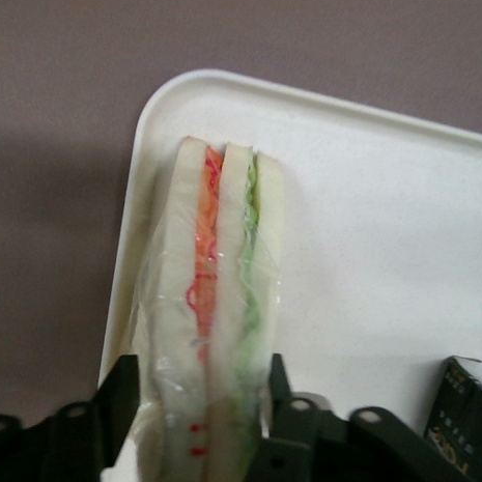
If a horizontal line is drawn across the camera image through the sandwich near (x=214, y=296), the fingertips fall below it.
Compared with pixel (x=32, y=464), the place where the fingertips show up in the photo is higher.
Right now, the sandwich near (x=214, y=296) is 0.034 m from the gripper tips.
